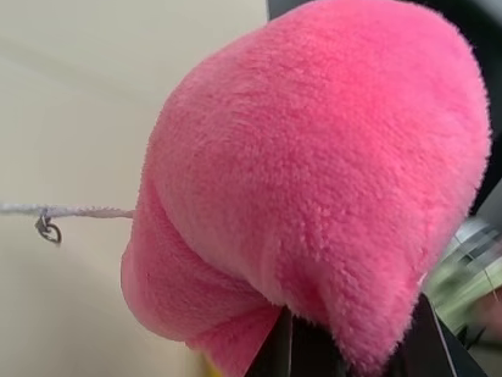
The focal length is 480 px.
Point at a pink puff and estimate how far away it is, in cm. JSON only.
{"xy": [312, 168], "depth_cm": 6.4}
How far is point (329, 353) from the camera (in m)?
0.062
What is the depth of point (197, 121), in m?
0.077
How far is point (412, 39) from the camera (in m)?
0.075
